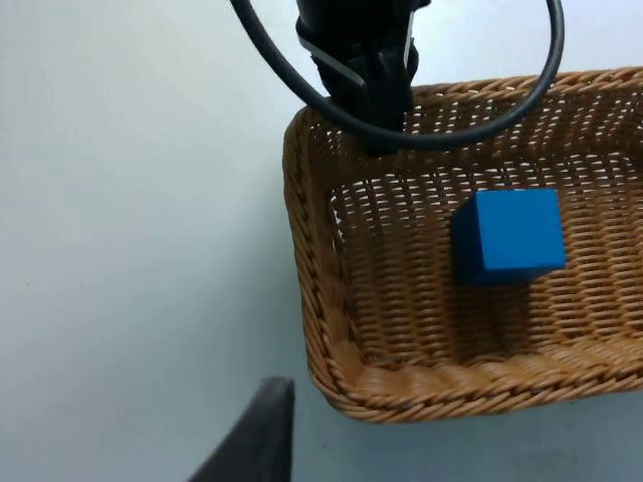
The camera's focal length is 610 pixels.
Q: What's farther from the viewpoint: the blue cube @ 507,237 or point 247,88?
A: Point 247,88.
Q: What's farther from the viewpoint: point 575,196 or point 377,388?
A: Point 575,196.
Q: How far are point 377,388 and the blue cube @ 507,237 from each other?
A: 126 mm.
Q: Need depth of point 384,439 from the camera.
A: 409 mm.
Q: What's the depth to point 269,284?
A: 436 mm.
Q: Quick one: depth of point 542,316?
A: 432 mm.
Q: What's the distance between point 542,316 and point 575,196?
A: 98 mm.
